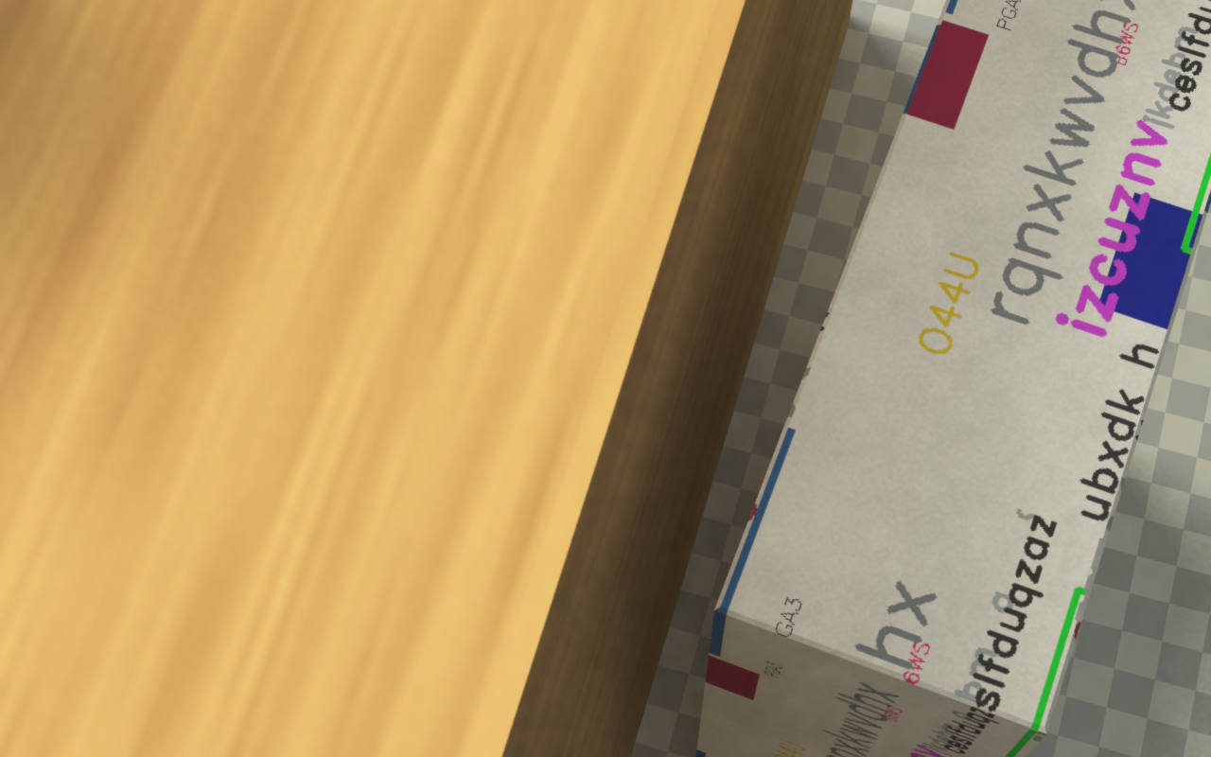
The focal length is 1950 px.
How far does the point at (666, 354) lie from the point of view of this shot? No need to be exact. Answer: 14 inches
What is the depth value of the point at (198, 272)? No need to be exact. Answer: 12 inches
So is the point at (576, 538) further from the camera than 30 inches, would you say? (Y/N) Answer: N
